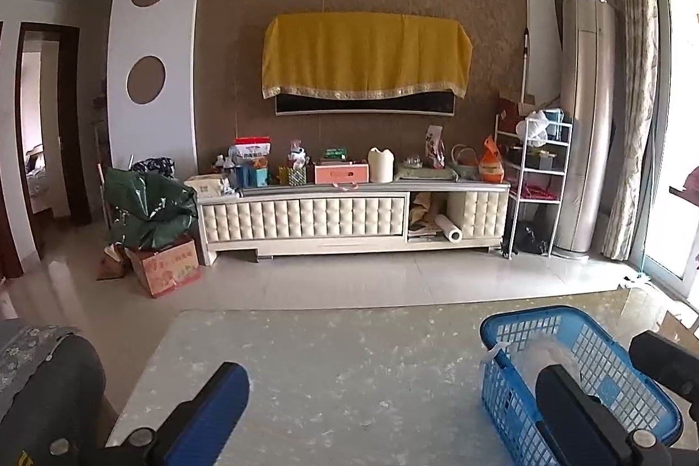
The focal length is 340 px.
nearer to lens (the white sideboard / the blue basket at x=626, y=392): The blue basket.
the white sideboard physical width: 333 millimetres.
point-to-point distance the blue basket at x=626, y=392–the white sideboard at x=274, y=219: 1591 millimetres.
